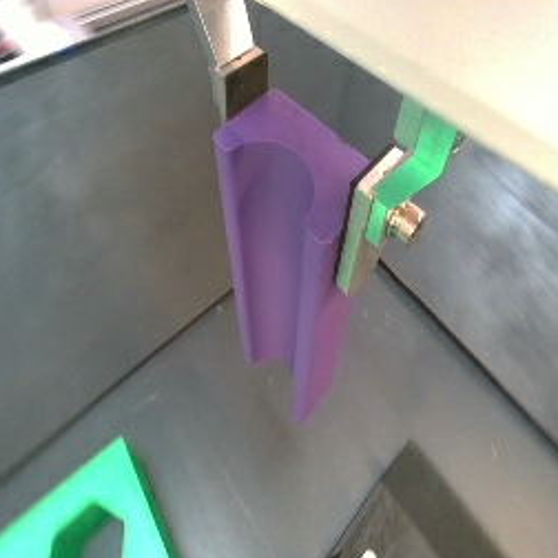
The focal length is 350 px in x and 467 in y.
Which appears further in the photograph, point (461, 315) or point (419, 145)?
point (461, 315)

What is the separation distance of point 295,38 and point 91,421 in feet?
1.217

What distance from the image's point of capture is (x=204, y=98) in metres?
0.349

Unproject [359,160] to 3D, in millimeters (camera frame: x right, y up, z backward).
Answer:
(33, 36, -141)

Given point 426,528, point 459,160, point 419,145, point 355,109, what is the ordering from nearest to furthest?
point 419,145 → point 426,528 → point 459,160 → point 355,109

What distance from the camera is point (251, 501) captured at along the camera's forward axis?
0.970 feet

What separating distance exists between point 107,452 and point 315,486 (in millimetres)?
173

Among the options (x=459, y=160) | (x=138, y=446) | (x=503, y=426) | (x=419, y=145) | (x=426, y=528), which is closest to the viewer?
(x=419, y=145)

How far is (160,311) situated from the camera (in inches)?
13.49

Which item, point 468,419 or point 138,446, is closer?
point 138,446

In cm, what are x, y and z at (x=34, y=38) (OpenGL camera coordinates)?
(-28.7, 21.1, -39.8)

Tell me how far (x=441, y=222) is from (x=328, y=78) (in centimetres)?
18.8

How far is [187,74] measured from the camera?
338mm

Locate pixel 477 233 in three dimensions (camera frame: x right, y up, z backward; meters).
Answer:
(0.207, 0.036, -0.365)

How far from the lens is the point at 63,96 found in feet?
0.940

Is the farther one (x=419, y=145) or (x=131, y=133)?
(x=131, y=133)

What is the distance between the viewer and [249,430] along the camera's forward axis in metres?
0.323

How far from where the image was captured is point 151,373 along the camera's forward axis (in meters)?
0.340

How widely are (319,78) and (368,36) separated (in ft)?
1.234

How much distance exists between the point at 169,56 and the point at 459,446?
393mm

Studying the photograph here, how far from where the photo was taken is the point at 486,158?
364 millimetres

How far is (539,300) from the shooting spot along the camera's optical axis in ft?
1.104

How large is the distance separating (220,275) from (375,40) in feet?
1.031
